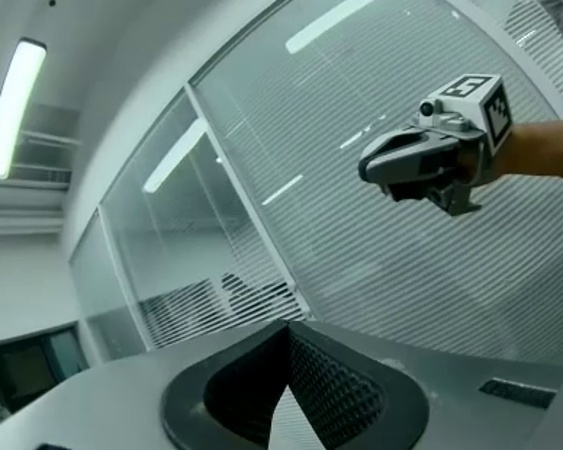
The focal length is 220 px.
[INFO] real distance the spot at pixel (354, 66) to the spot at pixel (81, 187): 2.42 m.
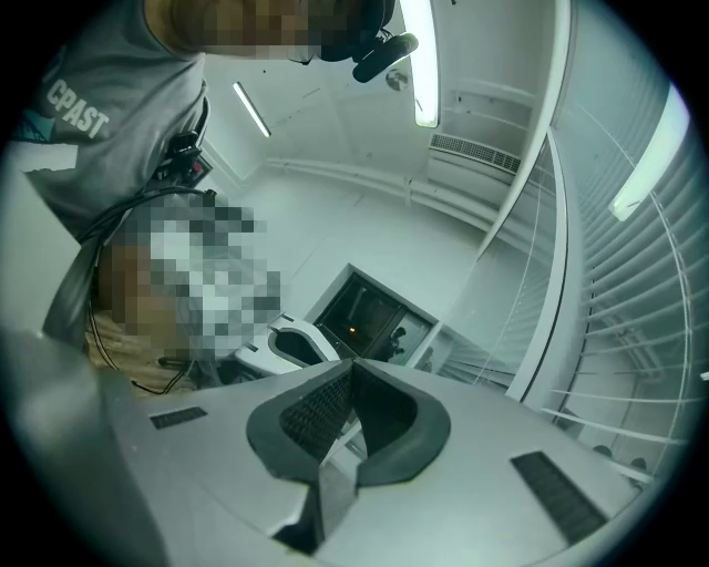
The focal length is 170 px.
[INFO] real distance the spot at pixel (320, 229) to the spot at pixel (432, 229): 1.58 m.
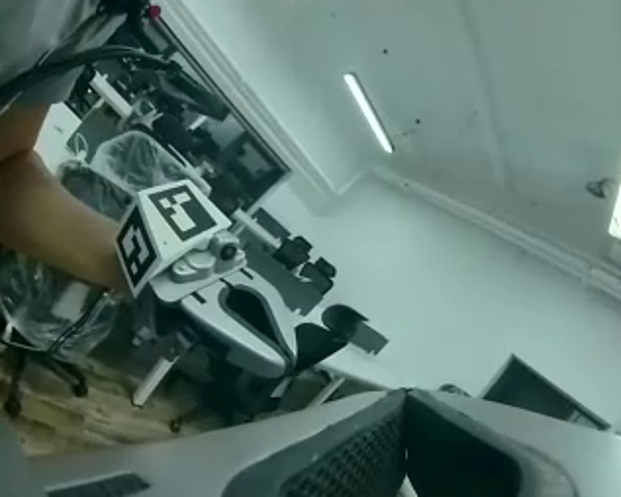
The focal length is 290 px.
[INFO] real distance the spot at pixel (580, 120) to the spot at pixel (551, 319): 2.06 m.
